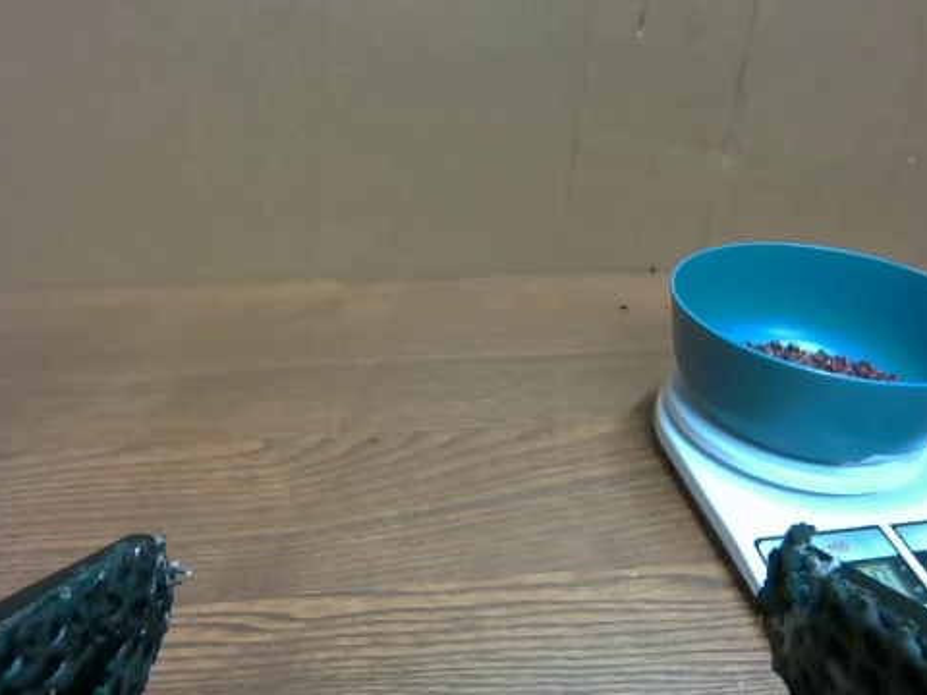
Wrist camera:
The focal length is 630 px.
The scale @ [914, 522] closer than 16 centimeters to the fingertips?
No.
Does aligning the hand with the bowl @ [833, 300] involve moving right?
Yes.
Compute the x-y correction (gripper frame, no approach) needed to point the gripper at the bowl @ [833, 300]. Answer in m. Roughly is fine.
The alignment correction needed for the bowl @ [833, 300] in the gripper frame is 0.23 meters right and 0.08 meters down.
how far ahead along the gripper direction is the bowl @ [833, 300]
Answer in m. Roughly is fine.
It's 0.31 meters.
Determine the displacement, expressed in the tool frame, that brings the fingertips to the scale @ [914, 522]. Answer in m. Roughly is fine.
It's 0.22 meters right, 0.14 meters down and 0.17 meters forward in the gripper's frame.
